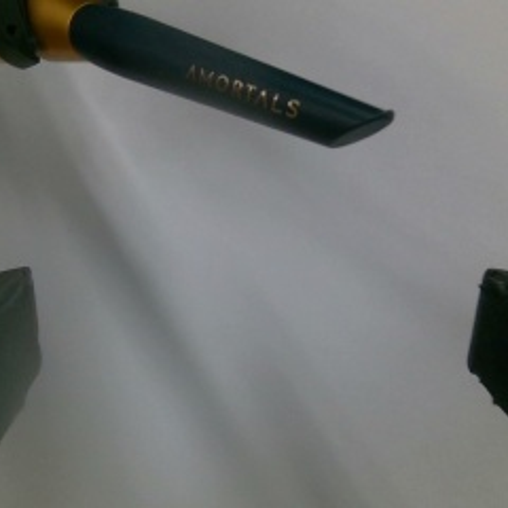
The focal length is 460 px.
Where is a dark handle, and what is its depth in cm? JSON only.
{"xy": [134, 47], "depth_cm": 12.5}
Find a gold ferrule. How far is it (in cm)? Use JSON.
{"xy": [53, 24], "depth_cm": 14.0}
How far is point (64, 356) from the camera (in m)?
0.190
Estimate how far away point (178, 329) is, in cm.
19.3
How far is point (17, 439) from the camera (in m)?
0.174
